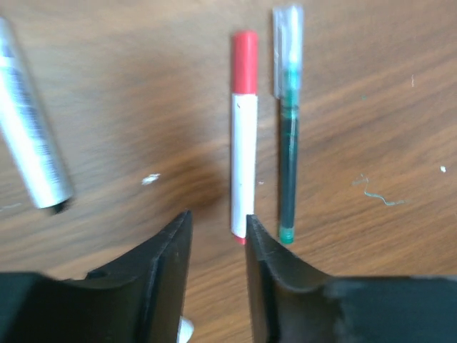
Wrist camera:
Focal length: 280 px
At what distance from the camera does the red cap appear?
(A) 3.6 inches
(B) 5.6 inches
(C) 8.7 inches
(D) 2.3 inches
Answer:
(B)
Find the true width of the red cap.
Answer:
0.5 inches
longest dimension the red cap
(A) 0.3 inches
(B) 1.2 inches
(C) 0.6 inches
(D) 0.1 inches
Answer:
(B)
What's the range from the camera to the silver cylinder?
(A) 8.6 inches
(B) 5.1 inches
Answer:
(B)
